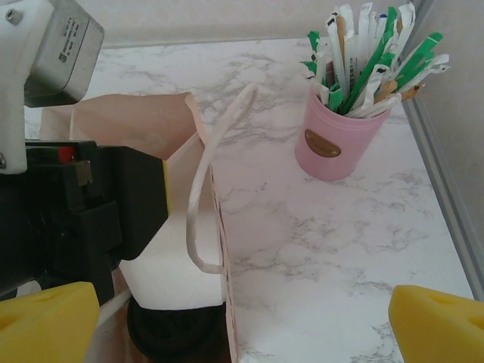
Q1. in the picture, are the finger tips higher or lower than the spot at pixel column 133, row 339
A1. higher

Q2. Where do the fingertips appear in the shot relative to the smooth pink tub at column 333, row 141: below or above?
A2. below

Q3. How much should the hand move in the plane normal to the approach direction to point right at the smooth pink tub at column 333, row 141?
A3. right 11.7 cm / down 4.0 cm

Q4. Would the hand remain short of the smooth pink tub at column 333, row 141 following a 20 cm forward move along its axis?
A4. yes

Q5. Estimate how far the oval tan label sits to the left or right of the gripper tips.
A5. right 10.2 cm

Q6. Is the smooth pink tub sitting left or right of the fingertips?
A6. right

